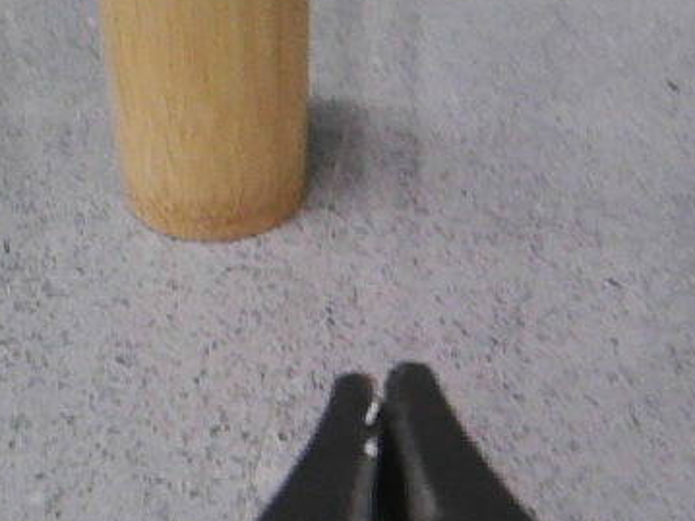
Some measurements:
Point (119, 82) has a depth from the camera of 35.2 centimeters.
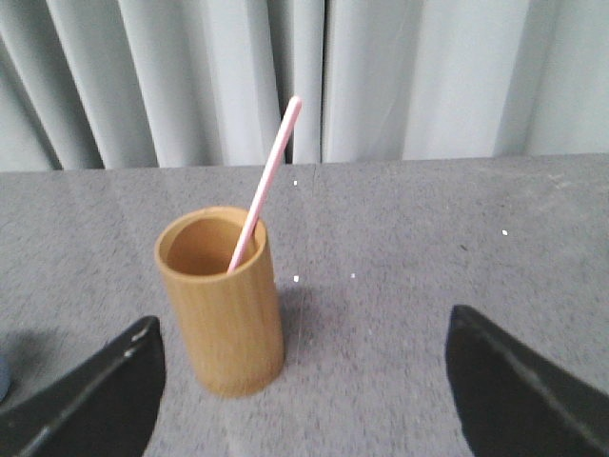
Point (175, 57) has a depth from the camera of 61.2 centimeters.
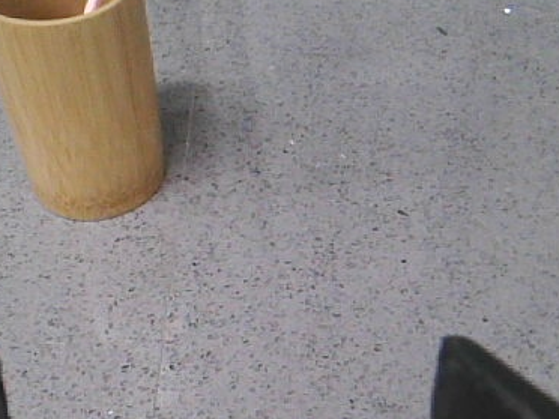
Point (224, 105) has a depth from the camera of 46.6 centimeters.
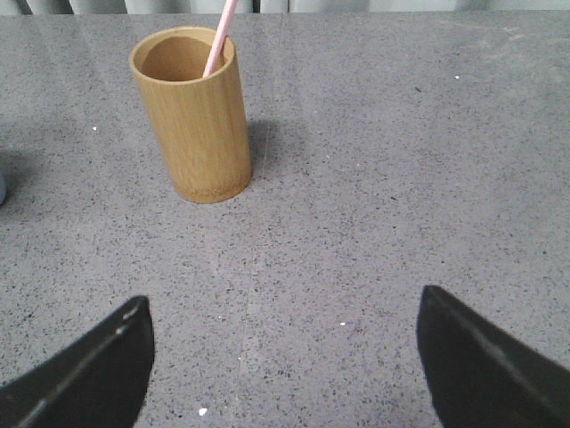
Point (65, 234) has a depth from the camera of 38.4 centimeters.
